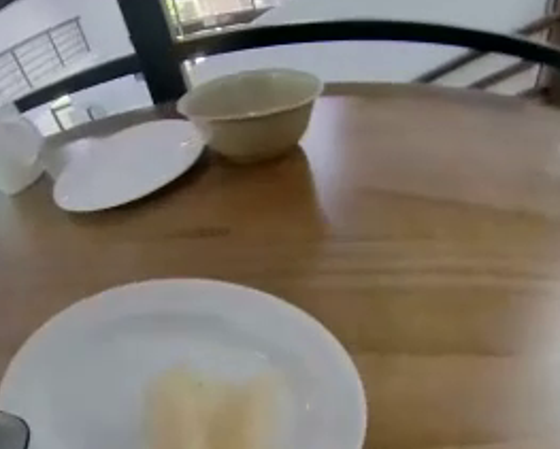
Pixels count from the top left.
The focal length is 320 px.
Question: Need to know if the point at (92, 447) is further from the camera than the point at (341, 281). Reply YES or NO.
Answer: NO

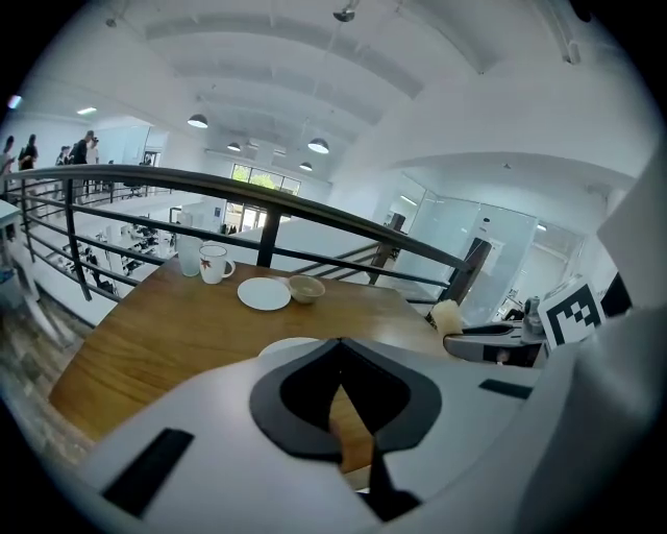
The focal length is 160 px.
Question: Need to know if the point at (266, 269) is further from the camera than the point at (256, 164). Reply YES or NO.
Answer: NO

